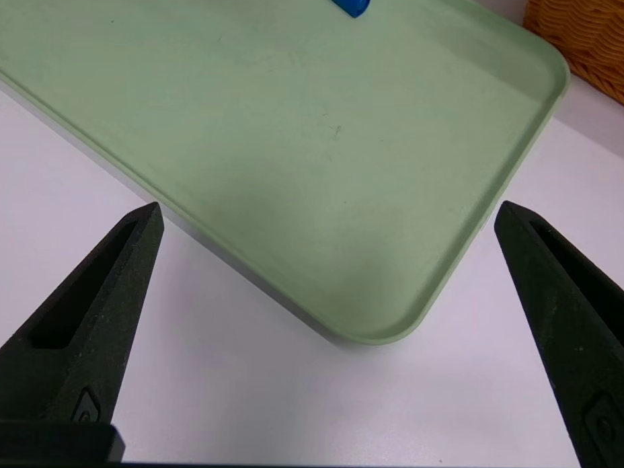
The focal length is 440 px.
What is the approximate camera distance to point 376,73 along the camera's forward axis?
314 mm

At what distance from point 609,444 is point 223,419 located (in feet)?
0.613

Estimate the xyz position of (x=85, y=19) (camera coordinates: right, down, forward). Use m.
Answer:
(-0.165, -0.156, 0.307)

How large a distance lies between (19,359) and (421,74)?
31.0cm

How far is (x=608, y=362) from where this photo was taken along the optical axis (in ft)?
0.238

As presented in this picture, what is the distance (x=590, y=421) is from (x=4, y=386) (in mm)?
96

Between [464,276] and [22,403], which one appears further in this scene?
[464,276]

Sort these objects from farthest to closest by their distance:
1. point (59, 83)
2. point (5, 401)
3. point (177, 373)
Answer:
point (59, 83)
point (177, 373)
point (5, 401)

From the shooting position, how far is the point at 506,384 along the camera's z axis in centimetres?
24.3

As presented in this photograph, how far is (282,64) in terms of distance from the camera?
30.8cm

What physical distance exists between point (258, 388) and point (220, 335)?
0.115ft

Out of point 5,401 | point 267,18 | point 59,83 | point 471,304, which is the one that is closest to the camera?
point 5,401

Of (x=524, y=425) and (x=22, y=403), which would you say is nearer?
(x=22, y=403)

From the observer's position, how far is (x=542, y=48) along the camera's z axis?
0.325m

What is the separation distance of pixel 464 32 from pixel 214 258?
0.254 metres

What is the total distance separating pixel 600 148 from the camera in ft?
1.019

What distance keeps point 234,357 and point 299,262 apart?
0.212 ft

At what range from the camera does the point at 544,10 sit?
0.306 meters

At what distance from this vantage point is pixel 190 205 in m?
0.262

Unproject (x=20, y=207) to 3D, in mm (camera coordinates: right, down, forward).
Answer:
(-176, -16, 253)

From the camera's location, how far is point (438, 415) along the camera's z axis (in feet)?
0.765

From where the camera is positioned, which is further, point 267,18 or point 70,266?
point 267,18

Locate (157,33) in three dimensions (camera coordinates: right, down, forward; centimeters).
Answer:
(-11.2, -14.5, 30.9)
